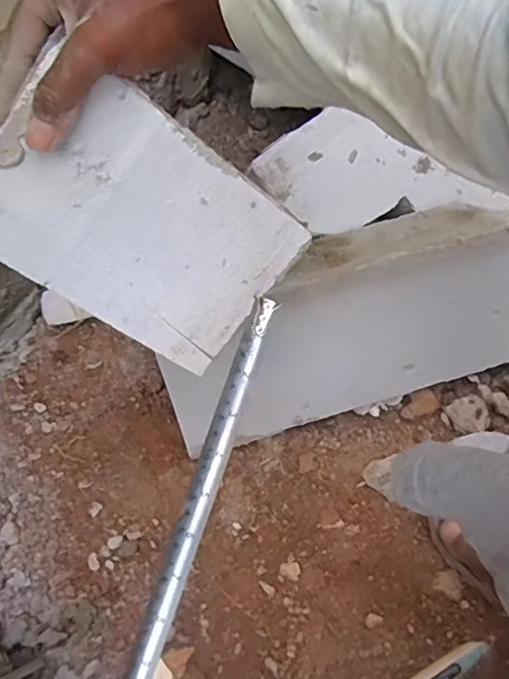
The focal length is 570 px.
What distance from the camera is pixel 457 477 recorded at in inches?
12.34

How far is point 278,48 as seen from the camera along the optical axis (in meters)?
0.331

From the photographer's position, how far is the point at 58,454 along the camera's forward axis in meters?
0.678

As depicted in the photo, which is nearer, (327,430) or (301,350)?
(301,350)

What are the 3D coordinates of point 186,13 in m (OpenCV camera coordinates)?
(-0.038, -0.182, 0.321)

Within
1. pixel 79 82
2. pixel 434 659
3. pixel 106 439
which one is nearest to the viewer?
pixel 79 82

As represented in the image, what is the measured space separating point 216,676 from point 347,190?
553 millimetres

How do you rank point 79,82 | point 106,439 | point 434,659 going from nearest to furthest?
point 79,82, point 434,659, point 106,439

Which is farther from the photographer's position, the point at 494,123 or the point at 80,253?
the point at 80,253

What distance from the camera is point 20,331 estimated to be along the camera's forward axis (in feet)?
2.362

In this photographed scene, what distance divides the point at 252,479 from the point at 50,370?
0.294 meters

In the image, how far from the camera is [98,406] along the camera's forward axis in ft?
2.298

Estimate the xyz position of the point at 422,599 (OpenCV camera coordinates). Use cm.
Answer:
(18.3, 28.4, 61.7)

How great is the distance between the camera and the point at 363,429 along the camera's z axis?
71.1cm

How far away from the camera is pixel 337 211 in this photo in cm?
64.8

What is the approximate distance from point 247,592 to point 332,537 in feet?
0.377

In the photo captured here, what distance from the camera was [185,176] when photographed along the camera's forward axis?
363mm

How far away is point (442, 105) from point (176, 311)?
0.207m

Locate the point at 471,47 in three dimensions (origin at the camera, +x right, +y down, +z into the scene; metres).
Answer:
(0.110, -0.147, 0.296)

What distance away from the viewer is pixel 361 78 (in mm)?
317

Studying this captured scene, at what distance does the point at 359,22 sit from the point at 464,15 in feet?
0.170

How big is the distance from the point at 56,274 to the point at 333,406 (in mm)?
397

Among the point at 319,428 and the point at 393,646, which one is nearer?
the point at 393,646
